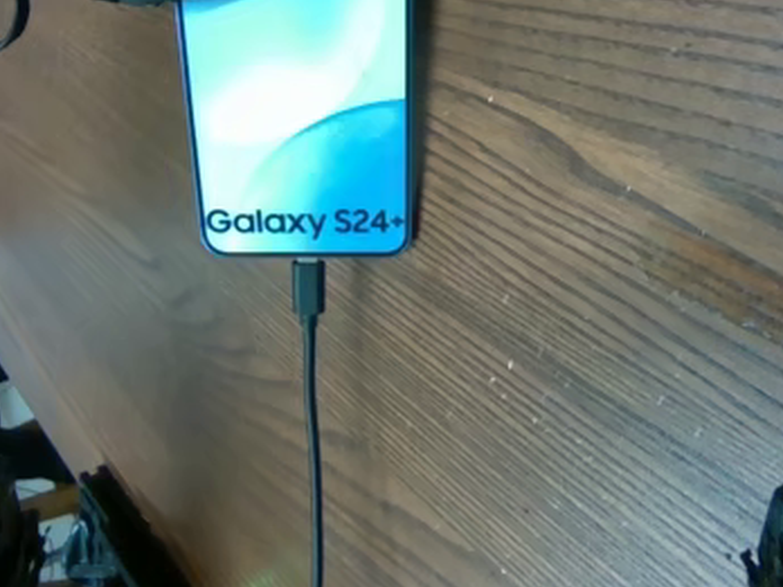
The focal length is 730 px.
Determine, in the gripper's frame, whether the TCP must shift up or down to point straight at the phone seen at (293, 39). up
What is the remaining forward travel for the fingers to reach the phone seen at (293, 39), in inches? ~6.7 in
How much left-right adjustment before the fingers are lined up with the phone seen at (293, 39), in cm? 3.8 cm left
